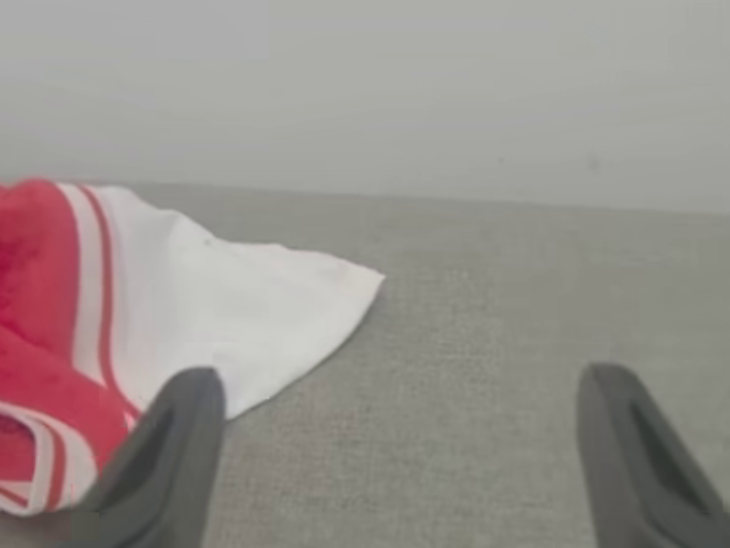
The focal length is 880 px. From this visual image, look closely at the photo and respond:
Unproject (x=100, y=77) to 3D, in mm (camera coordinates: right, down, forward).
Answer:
(-185, -137, 604)

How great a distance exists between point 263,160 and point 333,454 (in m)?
0.390

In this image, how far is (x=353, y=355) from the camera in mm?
321

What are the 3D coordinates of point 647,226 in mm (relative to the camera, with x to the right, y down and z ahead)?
(138, -24, 424)

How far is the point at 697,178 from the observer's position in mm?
636

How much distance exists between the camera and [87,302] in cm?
27.9

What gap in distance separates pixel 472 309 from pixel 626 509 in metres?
0.269

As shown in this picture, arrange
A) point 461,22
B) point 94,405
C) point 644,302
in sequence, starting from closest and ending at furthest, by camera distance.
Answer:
point 94,405
point 644,302
point 461,22

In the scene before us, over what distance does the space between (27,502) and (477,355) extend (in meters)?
0.161

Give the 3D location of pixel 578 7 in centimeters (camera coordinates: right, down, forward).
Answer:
(14.3, -17.8, 57.2)

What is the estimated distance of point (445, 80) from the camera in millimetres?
600

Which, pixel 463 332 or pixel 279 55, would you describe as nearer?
pixel 463 332

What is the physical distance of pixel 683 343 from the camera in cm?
33.9

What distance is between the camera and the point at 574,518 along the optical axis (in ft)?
0.848

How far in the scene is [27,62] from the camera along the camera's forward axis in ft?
1.965

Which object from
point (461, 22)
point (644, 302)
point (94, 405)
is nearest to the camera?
point (94, 405)

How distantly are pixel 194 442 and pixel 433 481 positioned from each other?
18.4 centimetres

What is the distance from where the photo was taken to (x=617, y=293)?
36.7 cm

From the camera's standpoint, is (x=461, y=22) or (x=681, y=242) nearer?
(x=681, y=242)

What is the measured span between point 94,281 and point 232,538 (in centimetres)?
9.3

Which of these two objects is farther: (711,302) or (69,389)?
(711,302)

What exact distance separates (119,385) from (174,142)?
37.7 centimetres

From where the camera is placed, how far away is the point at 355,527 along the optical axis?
9.93 inches
